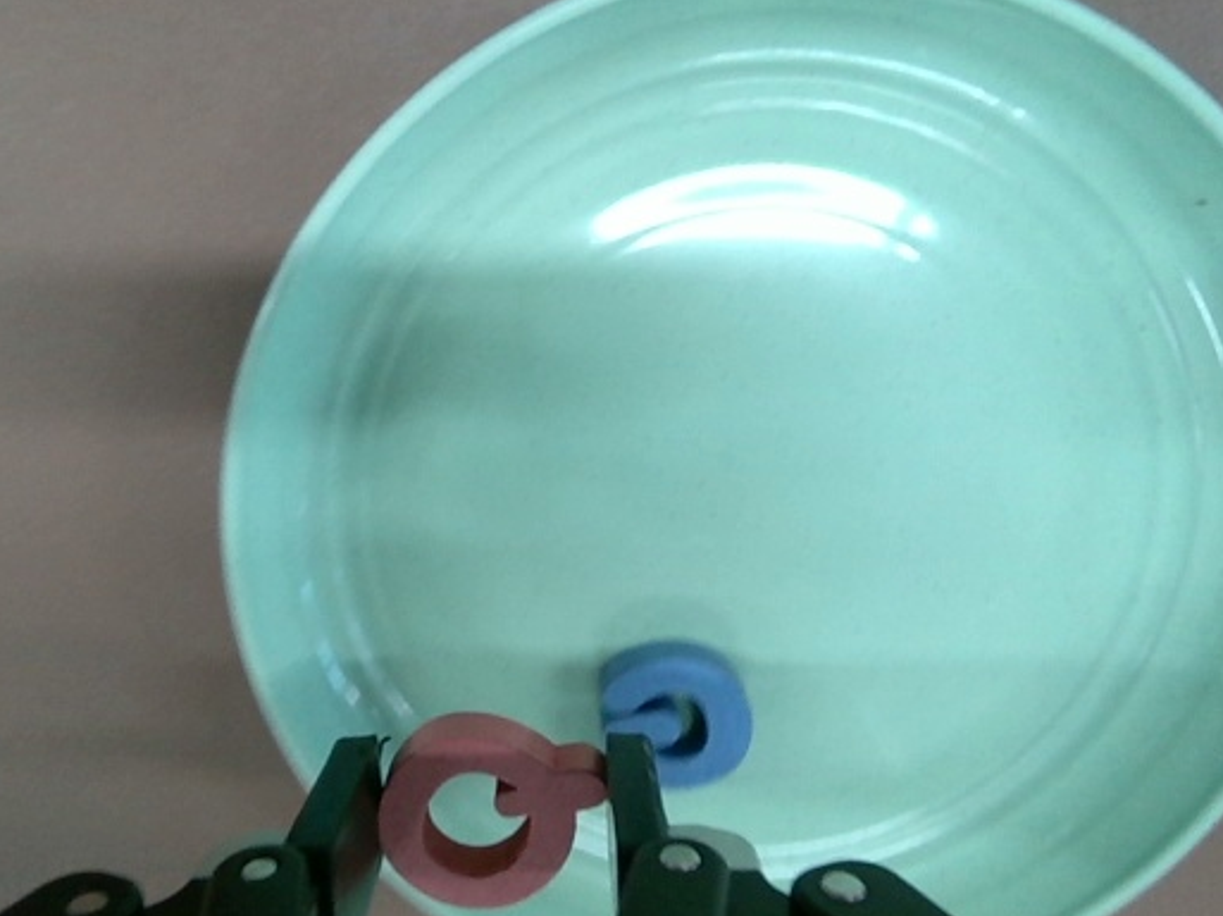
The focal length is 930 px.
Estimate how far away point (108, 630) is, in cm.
19.9
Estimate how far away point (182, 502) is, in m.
0.191
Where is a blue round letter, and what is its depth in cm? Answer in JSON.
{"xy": [673, 712], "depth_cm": 18.8}
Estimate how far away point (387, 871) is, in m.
0.198
